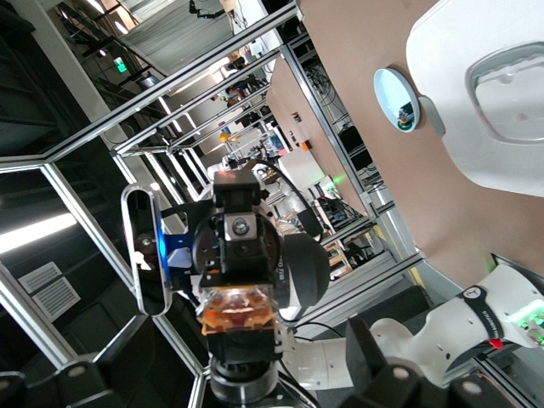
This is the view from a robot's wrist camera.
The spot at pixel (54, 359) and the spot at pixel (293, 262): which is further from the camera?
I think the spot at pixel (54, 359).
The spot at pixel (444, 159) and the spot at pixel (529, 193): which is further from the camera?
I think the spot at pixel (444, 159).
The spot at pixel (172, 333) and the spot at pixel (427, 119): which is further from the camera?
I think the spot at pixel (172, 333).
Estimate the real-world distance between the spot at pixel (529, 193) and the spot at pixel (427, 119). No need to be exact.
Straight line: 48 cm.
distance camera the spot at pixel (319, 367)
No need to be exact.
79 cm.
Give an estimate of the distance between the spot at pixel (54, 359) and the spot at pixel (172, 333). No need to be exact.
~61 cm
